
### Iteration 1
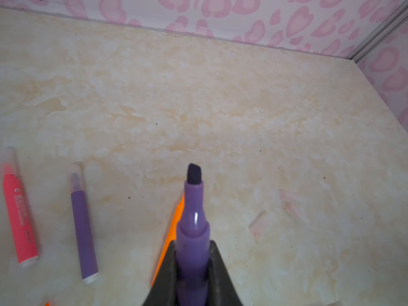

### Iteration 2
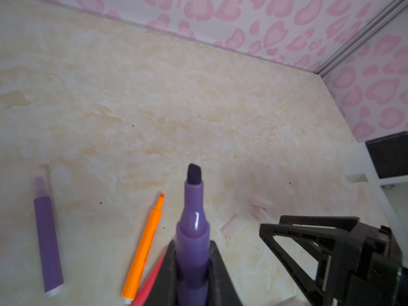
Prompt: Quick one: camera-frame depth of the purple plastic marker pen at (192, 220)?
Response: 6.8 centimetres.

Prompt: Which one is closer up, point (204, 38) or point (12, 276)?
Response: Point (12, 276).

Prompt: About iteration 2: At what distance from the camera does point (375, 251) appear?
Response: 14.1 centimetres.

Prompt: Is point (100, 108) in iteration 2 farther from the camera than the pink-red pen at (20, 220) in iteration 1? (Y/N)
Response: Y.

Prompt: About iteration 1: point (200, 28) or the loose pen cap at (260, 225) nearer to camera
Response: The loose pen cap at (260, 225).

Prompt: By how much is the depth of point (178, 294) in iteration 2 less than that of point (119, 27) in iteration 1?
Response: 31.0 centimetres.

